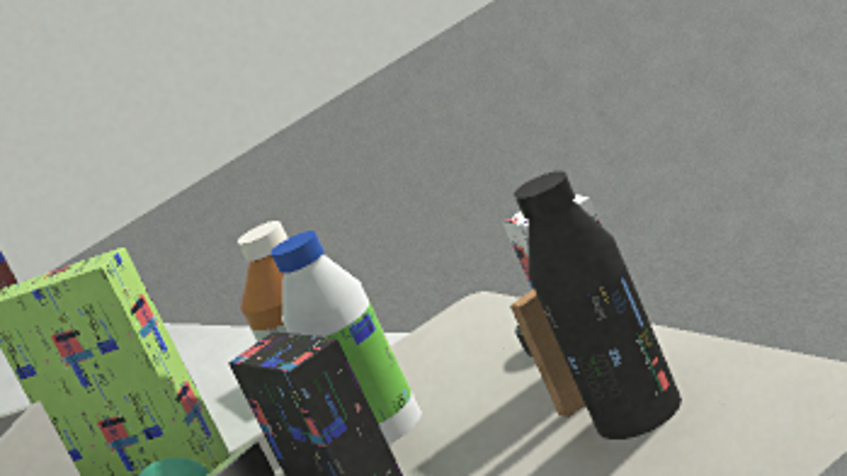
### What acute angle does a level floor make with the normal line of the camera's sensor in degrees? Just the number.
17

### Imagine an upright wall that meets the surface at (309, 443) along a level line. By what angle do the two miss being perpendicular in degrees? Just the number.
90

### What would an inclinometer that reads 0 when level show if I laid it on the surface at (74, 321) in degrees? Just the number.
90

